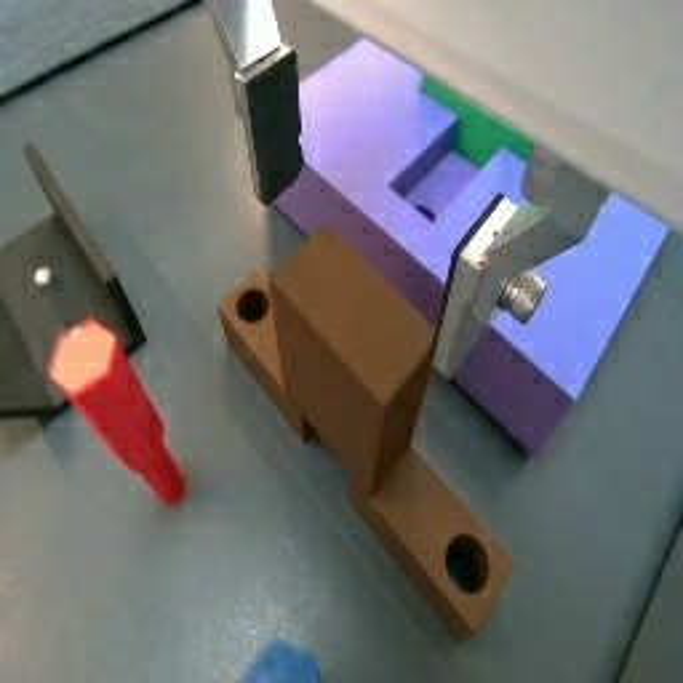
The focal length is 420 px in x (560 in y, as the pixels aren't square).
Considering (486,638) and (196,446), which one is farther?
(196,446)

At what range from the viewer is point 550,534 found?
215 mm

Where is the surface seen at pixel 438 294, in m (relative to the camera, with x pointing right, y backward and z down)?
(0.056, -0.223, -0.019)

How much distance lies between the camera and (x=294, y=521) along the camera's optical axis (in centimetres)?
21.7

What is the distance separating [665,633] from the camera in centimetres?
18.3

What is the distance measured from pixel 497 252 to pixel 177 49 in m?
0.421

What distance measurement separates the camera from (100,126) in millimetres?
359

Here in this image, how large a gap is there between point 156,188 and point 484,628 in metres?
0.314

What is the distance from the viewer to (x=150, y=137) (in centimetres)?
35.2

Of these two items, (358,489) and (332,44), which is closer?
(358,489)

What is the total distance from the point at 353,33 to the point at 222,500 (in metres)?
0.373

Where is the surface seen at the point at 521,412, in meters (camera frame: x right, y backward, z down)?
(0.098, -0.216, 0.028)

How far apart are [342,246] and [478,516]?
0.437 ft

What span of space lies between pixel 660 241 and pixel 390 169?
15.4cm

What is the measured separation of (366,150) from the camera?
26.2 centimetres

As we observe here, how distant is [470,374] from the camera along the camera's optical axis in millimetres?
233

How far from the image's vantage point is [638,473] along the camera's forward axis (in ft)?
0.750

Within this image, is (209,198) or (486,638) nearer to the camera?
(486,638)

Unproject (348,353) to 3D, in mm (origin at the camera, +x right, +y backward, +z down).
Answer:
(5, -142, 3)

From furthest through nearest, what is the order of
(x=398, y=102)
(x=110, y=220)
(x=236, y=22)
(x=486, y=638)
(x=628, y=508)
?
(x=110, y=220)
(x=398, y=102)
(x=628, y=508)
(x=486, y=638)
(x=236, y=22)

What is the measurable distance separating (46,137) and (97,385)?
305mm

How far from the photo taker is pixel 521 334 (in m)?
0.202

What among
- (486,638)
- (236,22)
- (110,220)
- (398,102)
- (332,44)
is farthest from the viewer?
(332,44)
